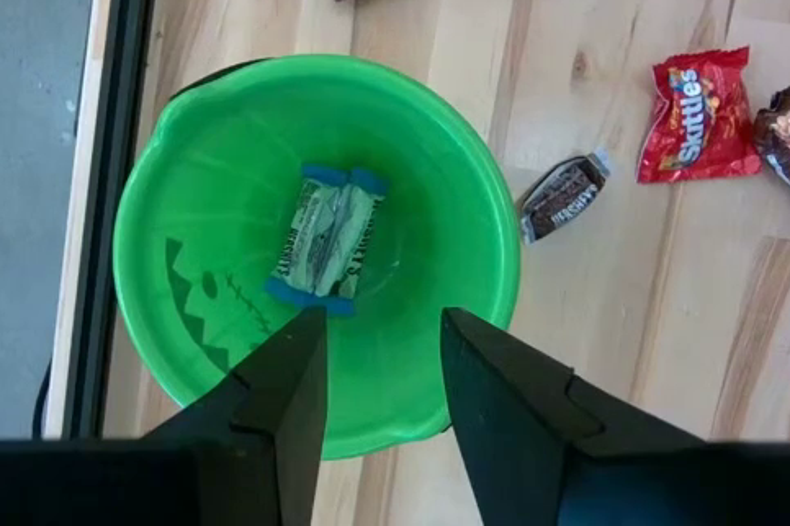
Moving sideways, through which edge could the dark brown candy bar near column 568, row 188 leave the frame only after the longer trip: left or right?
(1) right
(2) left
2
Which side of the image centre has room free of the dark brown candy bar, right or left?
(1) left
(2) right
1
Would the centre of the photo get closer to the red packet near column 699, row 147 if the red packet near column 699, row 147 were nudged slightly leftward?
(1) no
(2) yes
2
